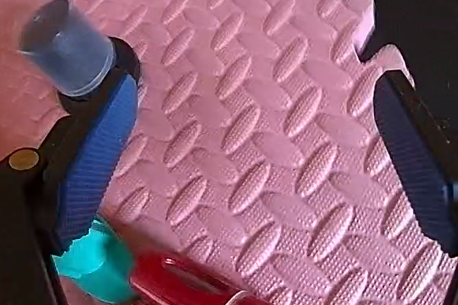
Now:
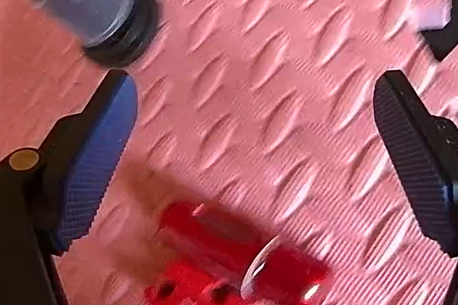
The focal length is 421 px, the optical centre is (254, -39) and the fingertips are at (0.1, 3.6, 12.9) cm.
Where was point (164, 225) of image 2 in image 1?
[133, 273]
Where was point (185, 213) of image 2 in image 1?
[154, 263]
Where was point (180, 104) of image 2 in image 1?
[154, 161]
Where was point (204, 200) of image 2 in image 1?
[172, 252]
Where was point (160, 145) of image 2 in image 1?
[132, 198]
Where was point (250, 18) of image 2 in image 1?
[226, 88]
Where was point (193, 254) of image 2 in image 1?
[160, 302]
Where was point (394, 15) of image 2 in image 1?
[361, 96]
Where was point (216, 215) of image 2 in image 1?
[184, 266]
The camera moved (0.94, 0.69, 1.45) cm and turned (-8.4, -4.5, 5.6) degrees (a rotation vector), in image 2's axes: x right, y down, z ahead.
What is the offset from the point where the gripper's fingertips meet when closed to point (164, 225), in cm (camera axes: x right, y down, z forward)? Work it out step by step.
In image 1: (133, 273)
Lens distortion: too large to triangulate
Depth by eye ~ 14.1 cm
Right of the camera ~ -3.6 cm
Down from the camera ~ 10.5 cm
From the fingertips = (right, down, depth) - fingertips = (-3.6, 10.5, 14.1) - (0.1, 3.6, 12.9) = (-3.7, 6.9, 1.2) cm
If I closed now, would that point be between the fingertips? no
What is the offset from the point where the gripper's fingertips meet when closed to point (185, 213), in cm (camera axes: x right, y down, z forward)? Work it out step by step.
In image 1: (154, 263)
Lens distortion: too large to triangulate
Depth by eye ~ 14.3 cm
Right of the camera ~ -2.7 cm
Down from the camera ~ 10.0 cm
From the fingertips = (right, down, depth) - fingertips = (-2.7, 10.0, 14.3) - (0.1, 3.6, 12.9) = (-2.8, 6.4, 1.4) cm
If I closed now, would that point be between the fingertips? no
